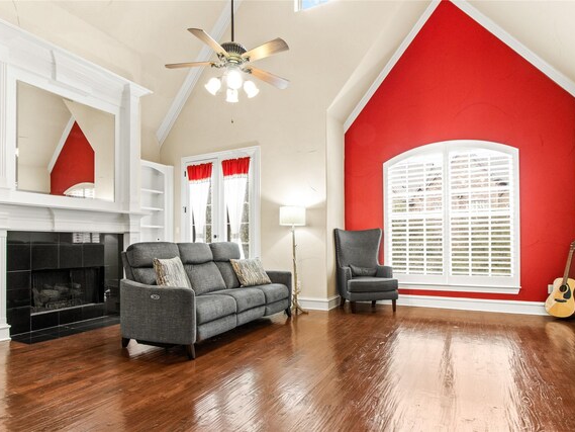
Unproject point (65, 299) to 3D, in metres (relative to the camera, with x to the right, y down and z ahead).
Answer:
(-2.83, 1.07, 5.18)

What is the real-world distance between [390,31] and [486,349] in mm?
4243

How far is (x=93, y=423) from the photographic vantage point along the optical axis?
2319 millimetres

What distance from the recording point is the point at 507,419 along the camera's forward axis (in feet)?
7.86

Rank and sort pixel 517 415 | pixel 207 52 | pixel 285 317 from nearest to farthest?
pixel 517 415
pixel 285 317
pixel 207 52

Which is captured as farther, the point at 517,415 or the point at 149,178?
the point at 149,178

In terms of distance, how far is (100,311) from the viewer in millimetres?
5510

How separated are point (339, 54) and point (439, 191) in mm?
2453

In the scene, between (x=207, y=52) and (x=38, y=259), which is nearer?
(x=38, y=259)

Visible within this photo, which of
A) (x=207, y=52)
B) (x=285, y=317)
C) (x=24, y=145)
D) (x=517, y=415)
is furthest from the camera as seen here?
(x=207, y=52)

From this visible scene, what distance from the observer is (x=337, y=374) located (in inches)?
124

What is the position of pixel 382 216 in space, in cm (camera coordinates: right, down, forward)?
(147, 0, 642)

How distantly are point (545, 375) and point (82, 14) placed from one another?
6236 millimetres

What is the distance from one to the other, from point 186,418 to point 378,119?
5280 millimetres

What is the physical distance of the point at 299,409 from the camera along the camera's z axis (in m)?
2.52

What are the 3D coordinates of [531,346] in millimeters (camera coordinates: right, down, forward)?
(2324, 1245, 3978)

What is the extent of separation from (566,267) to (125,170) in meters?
5.89

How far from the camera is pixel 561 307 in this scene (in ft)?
16.6

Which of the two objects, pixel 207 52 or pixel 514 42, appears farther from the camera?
pixel 207 52

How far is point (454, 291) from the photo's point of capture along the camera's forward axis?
5907 mm

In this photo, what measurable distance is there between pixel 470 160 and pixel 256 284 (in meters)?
3.51

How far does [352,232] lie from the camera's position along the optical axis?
631 cm

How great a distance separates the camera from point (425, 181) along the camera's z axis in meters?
6.17
